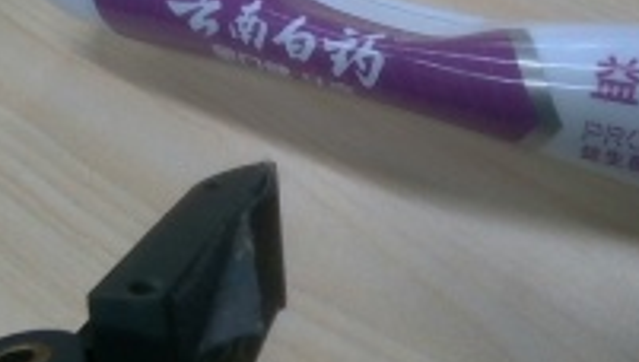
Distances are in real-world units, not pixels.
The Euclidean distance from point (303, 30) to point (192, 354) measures 7.9 cm.
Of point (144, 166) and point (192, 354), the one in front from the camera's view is point (192, 354).
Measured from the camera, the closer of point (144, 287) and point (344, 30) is point (144, 287).
